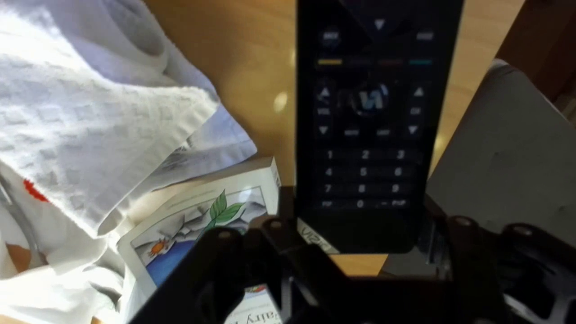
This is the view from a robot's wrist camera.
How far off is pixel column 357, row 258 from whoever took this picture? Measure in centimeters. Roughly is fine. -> 34
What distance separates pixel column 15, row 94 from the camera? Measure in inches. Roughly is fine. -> 8
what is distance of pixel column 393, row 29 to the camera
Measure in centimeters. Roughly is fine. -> 11
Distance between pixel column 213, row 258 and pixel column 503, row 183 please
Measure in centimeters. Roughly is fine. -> 65
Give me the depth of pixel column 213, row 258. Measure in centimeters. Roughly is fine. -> 10
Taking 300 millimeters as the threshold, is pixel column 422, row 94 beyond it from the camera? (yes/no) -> No.
